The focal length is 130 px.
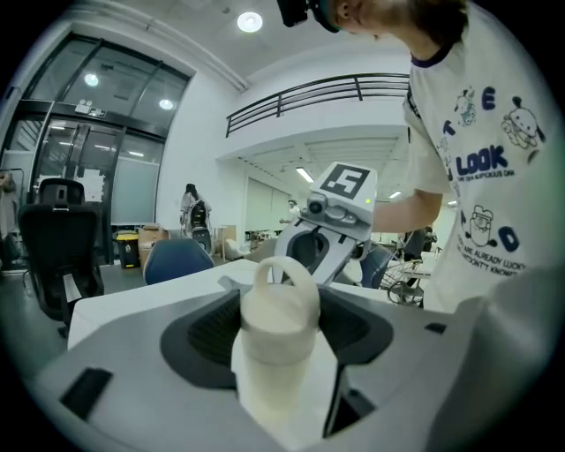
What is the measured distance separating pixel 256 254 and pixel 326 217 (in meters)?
1.141

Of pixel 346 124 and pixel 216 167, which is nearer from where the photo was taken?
pixel 346 124

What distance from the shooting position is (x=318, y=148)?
2.639 metres

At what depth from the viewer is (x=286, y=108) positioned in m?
2.145

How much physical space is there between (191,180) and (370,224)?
125.27 inches

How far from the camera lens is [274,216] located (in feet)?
17.679

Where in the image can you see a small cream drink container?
(281, 332)

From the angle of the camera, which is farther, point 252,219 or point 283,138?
point 252,219

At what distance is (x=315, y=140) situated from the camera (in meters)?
2.051

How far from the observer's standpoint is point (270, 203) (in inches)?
201.65

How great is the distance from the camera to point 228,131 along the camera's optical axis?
2848 mm

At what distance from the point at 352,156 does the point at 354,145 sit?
1.602 ft

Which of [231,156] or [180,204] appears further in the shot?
[231,156]

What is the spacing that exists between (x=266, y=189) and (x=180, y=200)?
9.930 feet

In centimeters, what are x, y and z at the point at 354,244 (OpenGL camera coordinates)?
(8.7, -2.2, -14.3)

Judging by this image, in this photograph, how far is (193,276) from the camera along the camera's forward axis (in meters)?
0.419

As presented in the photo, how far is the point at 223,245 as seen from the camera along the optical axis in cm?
280.5

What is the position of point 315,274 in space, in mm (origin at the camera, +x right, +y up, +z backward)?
(36, -51, -131)
